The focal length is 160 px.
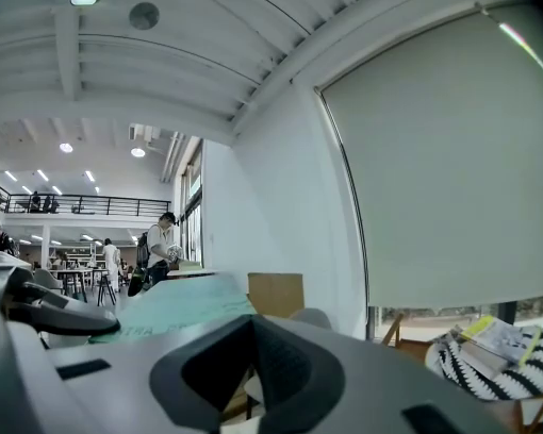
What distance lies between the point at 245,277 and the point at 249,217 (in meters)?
0.630

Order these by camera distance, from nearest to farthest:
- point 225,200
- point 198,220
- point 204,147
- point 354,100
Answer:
point 354,100 → point 225,200 → point 204,147 → point 198,220

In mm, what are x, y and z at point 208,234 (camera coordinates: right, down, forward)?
(-1040, 279, 2507)

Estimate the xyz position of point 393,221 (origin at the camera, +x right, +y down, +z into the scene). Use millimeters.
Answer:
(729, 12, 862)

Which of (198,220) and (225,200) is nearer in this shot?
(225,200)

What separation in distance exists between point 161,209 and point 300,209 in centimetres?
717.2

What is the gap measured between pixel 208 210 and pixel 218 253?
86.2 centimetres

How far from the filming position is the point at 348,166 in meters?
1.110

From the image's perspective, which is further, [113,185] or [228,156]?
[113,185]

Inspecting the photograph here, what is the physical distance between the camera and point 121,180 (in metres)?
5.075

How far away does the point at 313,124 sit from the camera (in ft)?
3.727

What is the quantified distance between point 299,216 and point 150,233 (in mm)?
1929

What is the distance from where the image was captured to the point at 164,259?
1.727 meters

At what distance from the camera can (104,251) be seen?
10.675 feet

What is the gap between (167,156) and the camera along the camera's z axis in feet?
17.122

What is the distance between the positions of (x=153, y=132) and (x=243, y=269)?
19.044ft

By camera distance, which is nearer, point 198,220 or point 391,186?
point 391,186

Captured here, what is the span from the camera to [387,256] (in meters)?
0.862

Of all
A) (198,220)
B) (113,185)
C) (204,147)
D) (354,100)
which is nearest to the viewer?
(354,100)

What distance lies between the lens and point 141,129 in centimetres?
414.7

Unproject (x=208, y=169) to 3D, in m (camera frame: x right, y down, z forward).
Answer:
(-1.129, -0.884, 2.761)

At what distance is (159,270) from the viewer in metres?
1.669

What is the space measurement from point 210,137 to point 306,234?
167.9cm
